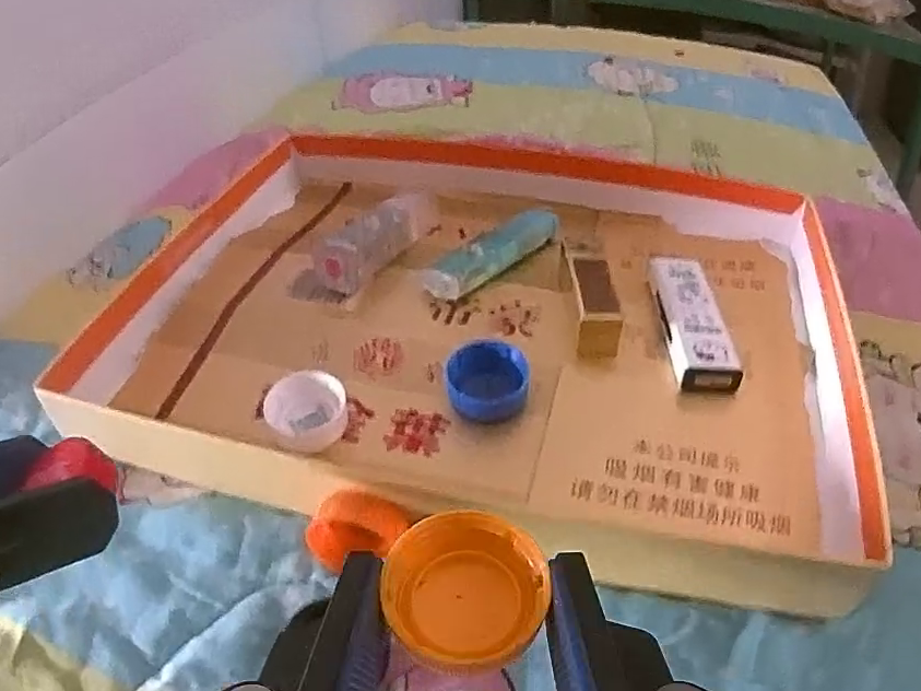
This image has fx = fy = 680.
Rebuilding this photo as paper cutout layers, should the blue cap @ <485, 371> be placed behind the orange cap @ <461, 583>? yes
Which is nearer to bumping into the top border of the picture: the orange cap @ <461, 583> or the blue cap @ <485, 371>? the blue cap
